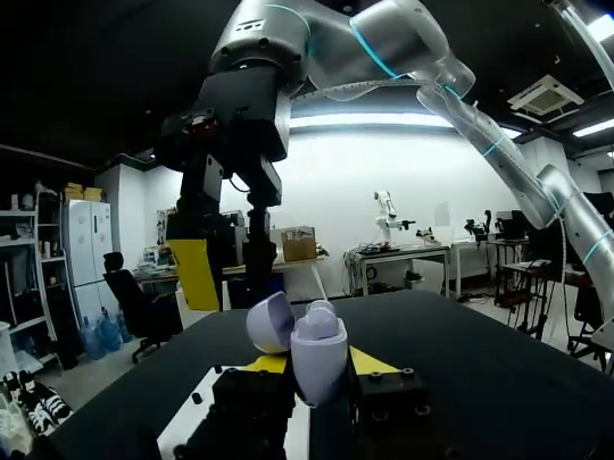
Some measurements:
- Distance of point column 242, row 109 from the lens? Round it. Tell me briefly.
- The distance from the camera to point column 242, row 109 is 15 cm.
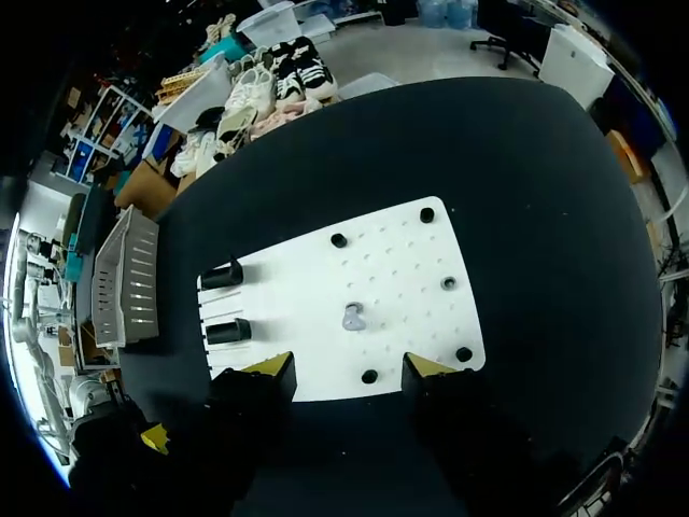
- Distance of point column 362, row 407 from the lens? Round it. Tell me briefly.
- The distance from the camera to point column 362, row 407 is 18 cm.
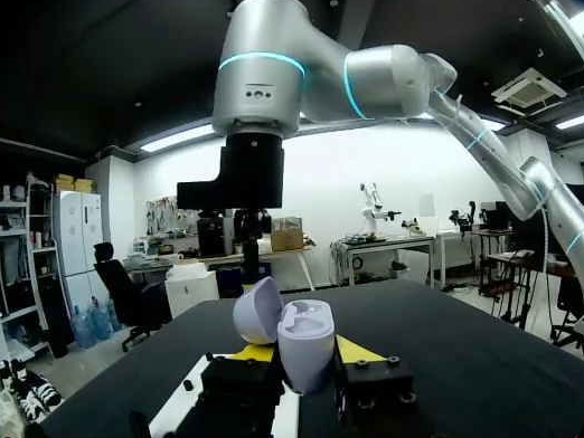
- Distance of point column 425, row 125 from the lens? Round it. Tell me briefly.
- The distance from the camera to point column 425, row 125 is 313 cm.
